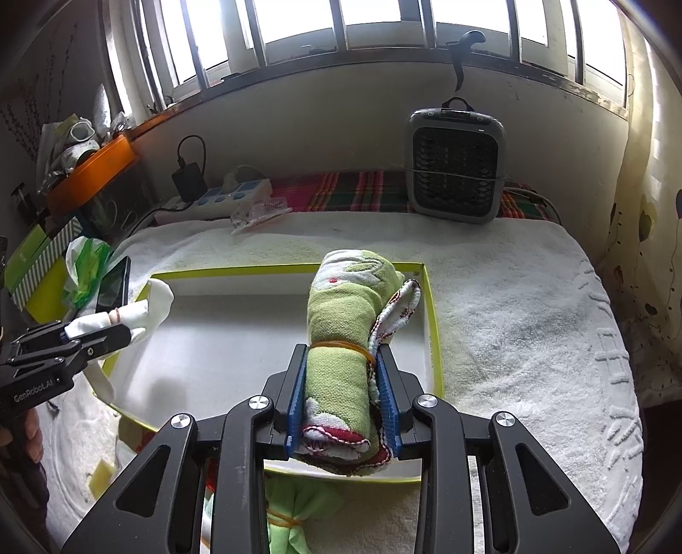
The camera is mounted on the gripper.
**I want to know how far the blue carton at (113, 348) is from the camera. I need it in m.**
No blue carton in view, so I can't say.

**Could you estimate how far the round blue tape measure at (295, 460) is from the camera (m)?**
No round blue tape measure in view, so I can't say.

